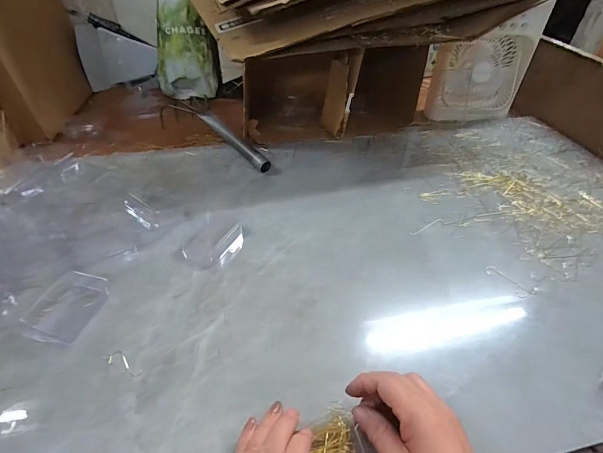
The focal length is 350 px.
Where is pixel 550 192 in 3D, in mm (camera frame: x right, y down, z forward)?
(429, -58, 598)

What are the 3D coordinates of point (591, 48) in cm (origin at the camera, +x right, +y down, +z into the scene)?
(117.9, -72.5, 141.1)

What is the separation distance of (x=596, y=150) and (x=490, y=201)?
13.27 inches

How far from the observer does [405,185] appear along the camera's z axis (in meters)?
0.598

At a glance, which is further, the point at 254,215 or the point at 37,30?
the point at 37,30

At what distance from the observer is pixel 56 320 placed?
399mm

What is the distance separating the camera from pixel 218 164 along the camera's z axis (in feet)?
2.101

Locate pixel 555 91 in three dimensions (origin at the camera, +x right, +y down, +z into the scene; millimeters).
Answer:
(564, -298, 770)

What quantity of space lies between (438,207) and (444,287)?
170 mm

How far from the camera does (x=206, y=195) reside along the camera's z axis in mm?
562

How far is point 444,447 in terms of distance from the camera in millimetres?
244

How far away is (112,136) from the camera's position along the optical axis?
719 mm

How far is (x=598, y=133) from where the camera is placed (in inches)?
27.76

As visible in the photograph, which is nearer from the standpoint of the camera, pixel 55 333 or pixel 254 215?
pixel 55 333

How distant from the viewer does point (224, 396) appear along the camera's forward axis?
0.337 m

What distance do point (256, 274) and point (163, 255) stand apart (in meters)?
0.132

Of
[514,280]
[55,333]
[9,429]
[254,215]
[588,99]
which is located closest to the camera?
[9,429]

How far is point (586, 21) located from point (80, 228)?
194.1cm

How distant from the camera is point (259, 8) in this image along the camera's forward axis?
45.6cm

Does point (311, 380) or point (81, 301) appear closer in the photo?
point (311, 380)

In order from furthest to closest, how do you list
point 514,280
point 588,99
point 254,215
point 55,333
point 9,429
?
point 588,99 → point 254,215 → point 514,280 → point 55,333 → point 9,429

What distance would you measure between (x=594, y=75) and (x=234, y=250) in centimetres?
78.0

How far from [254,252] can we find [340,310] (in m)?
0.145
